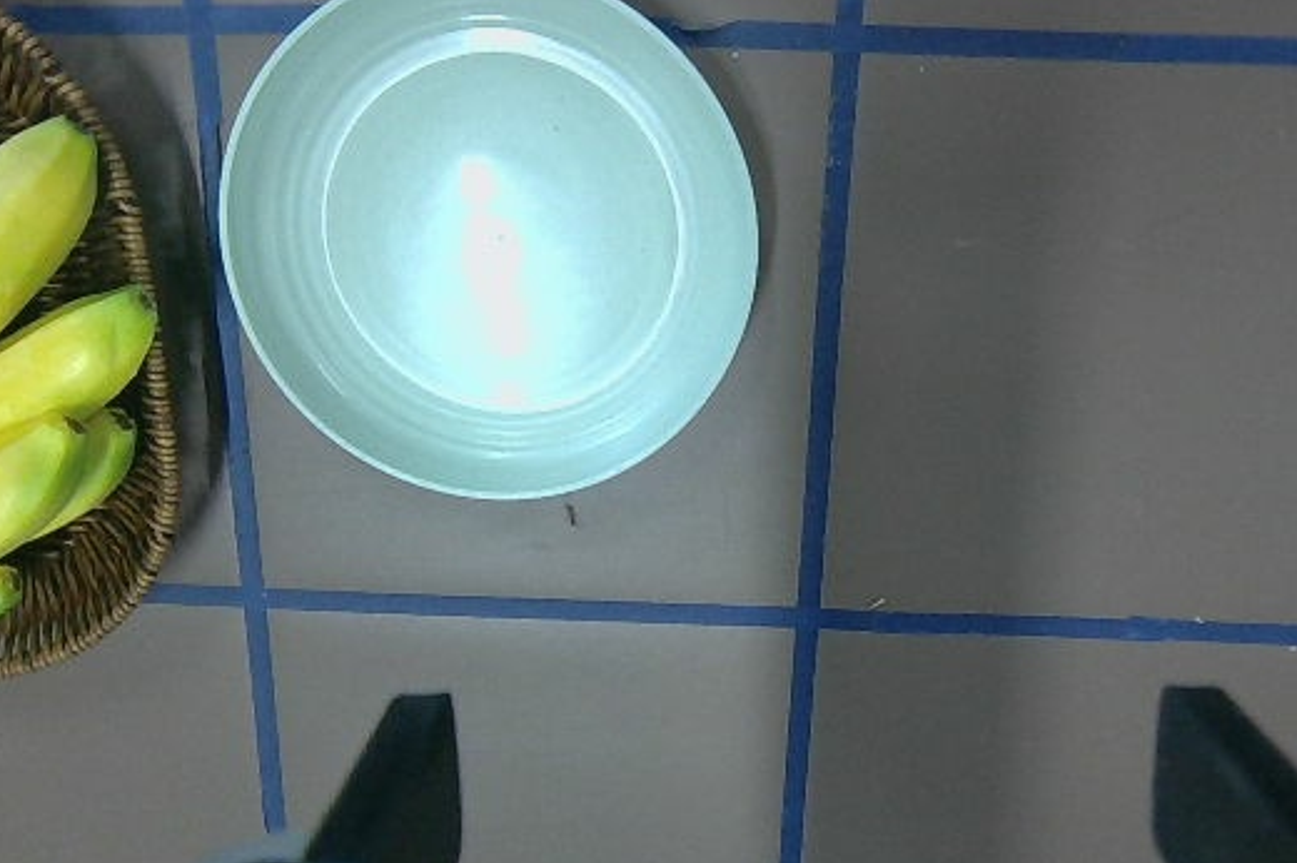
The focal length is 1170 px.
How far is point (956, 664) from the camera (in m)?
0.51
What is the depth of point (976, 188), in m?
0.44
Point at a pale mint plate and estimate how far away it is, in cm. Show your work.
Pixel: (487, 208)
Edge pixels: (223, 229), (756, 229)
Size in the image = 756 - 223 = 533 px
True size ≈ 19.6 cm
Depth = focal length × true size / size in the image = 1170 × 19.6 / 533 = 43.0 cm
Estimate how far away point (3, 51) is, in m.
0.41
